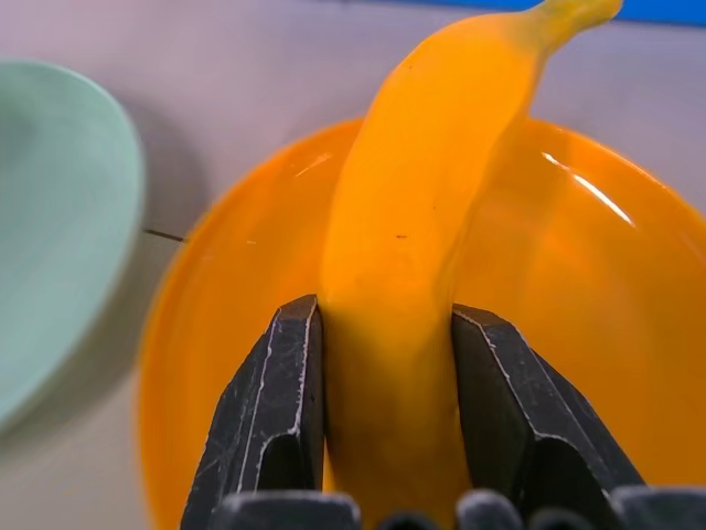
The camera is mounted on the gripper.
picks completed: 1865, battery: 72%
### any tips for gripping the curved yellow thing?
Grip it gently so it doesn't get squashed.

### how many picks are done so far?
1865 picks

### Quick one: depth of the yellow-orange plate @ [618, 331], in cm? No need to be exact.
15

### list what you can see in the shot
A yellow banana, an orange dish, a pale green dish, black gripper fingers and a bit of something blue at the top edge.

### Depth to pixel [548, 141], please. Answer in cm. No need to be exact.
17

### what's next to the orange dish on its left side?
A pale green dish is to the left of the orange one.

